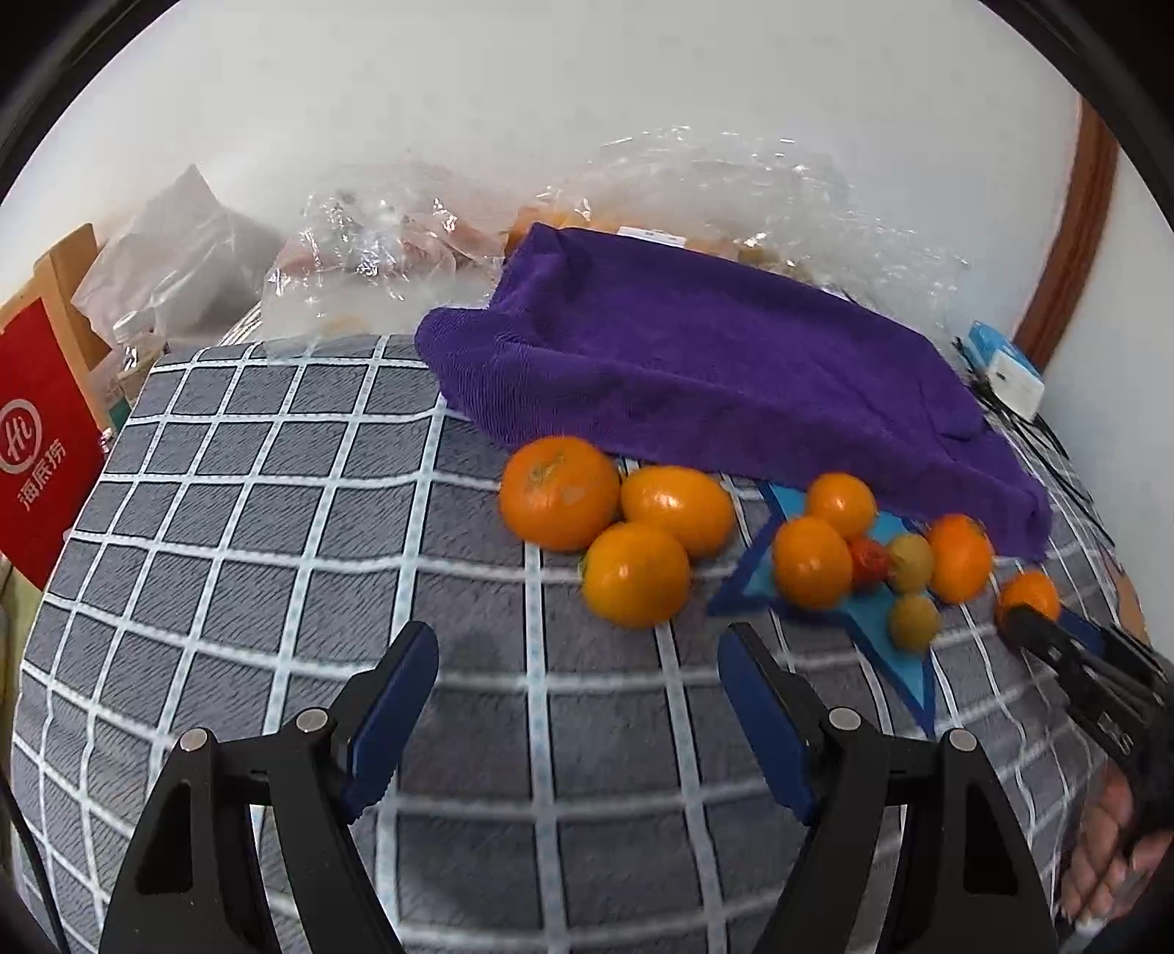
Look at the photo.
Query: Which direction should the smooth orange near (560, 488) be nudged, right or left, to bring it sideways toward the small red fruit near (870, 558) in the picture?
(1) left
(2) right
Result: 2
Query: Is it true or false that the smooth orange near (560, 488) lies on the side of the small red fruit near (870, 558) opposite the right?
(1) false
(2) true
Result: 2
